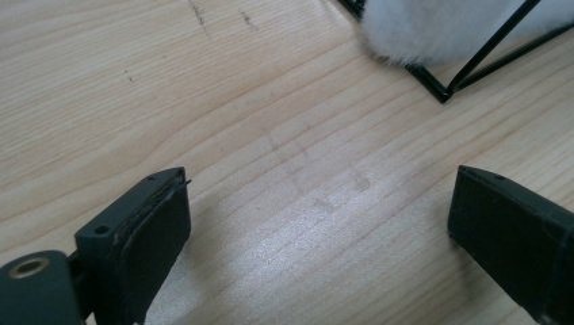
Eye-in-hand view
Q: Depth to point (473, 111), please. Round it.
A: about 5 in
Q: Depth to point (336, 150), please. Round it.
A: about 5 in
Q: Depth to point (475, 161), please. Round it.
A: about 4 in
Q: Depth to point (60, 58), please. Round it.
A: about 6 in
